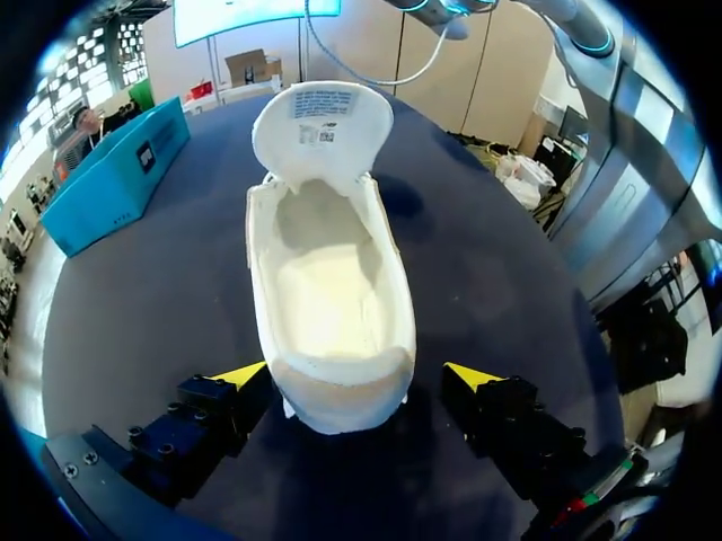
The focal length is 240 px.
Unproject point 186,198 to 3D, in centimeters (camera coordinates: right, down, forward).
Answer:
(-27.5, -12.4, 29.4)

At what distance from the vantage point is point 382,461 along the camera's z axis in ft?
0.462

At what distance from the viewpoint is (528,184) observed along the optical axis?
4.994 feet

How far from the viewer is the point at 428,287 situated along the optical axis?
22.7cm

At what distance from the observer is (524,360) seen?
0.610ft

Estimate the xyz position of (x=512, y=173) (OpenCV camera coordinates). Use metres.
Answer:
(1.358, -0.911, 1.642)

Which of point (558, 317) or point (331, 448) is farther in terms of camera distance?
point (558, 317)

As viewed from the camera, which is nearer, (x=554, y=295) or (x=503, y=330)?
(x=503, y=330)

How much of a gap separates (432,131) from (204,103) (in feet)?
5.510

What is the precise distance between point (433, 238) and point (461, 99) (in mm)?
2374

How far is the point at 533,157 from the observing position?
1.789 m

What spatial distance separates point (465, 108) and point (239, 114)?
223.5cm

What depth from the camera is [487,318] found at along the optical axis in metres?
0.211

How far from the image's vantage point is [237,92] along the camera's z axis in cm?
112.4

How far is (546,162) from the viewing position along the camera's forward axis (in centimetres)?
161.0

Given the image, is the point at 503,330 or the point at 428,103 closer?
the point at 503,330

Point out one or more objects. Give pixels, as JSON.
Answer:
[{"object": "shoe", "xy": [333, 293]}]

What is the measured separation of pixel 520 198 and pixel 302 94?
200.5 cm
